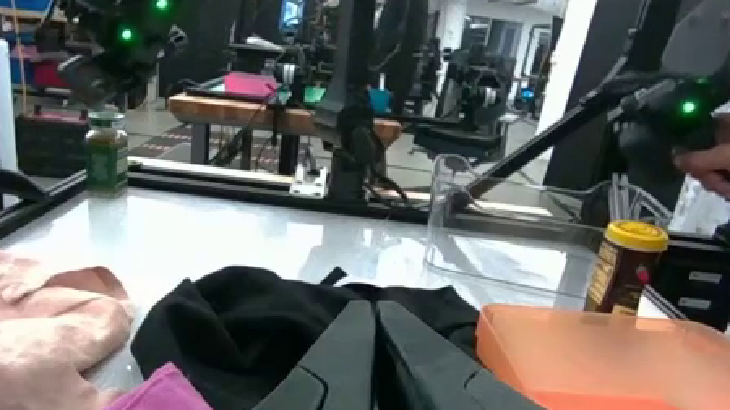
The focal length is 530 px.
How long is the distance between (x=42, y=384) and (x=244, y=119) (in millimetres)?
1221

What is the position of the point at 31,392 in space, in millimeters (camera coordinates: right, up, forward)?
(-186, -105, 273)

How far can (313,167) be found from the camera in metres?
0.883

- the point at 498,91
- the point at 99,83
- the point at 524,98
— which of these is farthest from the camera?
the point at 524,98

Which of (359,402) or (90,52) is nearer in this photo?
(359,402)

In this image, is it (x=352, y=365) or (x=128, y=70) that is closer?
(x=352, y=365)

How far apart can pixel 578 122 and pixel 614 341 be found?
0.385 meters

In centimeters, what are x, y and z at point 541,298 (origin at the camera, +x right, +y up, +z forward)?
(19.0, -10.3, 58.0)

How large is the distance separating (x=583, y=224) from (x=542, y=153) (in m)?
0.125

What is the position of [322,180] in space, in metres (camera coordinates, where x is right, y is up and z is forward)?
(-0.069, 0.037, 0.824)

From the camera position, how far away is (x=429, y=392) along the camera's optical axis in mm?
67

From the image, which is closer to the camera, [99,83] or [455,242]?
[99,83]

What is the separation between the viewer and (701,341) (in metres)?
0.404

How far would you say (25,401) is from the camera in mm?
268

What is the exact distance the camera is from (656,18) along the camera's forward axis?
0.669 m

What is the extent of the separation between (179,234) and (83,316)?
0.241 m

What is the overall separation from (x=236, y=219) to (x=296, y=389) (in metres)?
0.632

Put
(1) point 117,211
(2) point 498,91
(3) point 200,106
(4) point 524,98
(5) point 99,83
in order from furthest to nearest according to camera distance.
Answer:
(4) point 524,98, (2) point 498,91, (3) point 200,106, (1) point 117,211, (5) point 99,83

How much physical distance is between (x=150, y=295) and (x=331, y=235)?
0.267 meters

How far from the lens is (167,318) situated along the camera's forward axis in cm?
30.8

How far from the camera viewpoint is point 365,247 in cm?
65.4

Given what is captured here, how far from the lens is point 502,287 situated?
592 mm

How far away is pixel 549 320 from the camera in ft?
1.319
